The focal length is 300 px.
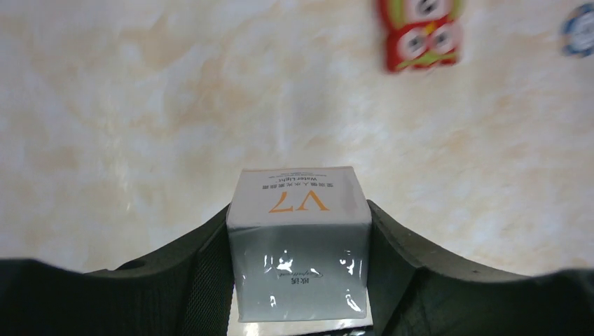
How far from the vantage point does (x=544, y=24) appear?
23.2 cm

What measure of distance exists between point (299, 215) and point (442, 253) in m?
0.049

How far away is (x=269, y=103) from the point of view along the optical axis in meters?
0.211

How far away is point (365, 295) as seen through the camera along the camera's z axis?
119mm

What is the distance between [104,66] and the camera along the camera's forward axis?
185 millimetres

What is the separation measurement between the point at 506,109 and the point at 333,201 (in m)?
0.212

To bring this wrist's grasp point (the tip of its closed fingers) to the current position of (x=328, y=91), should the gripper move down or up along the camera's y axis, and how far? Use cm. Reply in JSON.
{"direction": "up", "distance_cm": 7.4}

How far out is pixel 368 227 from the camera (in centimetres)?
11.0

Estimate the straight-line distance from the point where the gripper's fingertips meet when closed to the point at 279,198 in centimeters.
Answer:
3.2

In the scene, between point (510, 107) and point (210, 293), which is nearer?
point (210, 293)

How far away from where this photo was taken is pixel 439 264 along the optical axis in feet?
0.237

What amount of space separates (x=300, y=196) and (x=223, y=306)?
0.157ft

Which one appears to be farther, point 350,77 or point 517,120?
point 517,120

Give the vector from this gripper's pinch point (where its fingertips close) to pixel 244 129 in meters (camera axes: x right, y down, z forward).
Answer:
(-0.041, -0.047, 0.063)

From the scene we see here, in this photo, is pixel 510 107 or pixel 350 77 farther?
pixel 510 107

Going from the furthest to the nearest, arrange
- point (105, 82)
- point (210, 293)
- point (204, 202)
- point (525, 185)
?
point (525, 185) > point (204, 202) > point (105, 82) > point (210, 293)

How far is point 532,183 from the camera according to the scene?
27.5cm

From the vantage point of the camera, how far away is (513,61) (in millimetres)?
236

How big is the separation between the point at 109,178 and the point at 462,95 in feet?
0.877

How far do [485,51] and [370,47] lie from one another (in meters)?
0.094

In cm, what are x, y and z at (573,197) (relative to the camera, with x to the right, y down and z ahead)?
(26.2, 2.9, 28.9)

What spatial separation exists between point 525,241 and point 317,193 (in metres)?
0.281

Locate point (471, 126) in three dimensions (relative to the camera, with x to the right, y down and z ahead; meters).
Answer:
(0.138, -0.034, 0.246)

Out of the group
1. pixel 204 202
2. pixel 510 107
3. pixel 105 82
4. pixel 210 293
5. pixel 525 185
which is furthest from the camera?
pixel 525 185

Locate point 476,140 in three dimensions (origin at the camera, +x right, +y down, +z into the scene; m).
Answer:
(0.146, -0.023, 0.250)

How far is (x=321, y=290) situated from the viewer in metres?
0.116

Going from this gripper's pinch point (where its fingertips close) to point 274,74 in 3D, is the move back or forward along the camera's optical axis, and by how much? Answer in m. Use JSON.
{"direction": "forward", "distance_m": 0.056}
